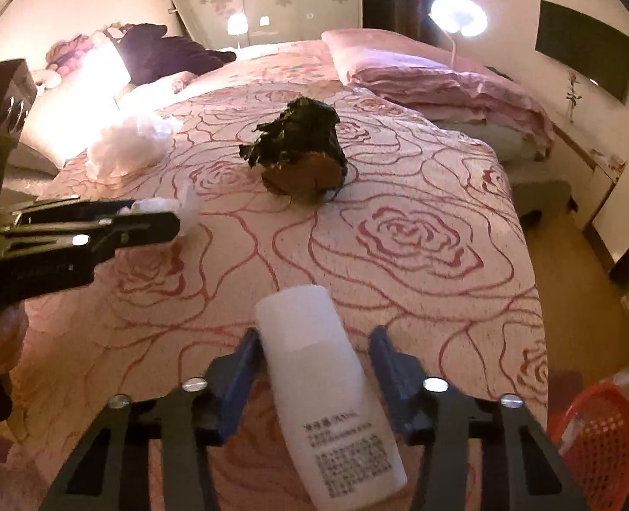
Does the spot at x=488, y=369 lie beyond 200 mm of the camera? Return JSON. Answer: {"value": false}
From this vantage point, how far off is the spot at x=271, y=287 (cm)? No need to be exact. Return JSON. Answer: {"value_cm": 14}
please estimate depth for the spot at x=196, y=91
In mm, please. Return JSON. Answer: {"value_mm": 899}
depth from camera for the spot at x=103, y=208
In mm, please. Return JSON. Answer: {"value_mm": 135}
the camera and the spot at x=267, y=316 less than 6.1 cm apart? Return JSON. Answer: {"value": false}
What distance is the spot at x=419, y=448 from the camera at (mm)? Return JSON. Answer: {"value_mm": 90}
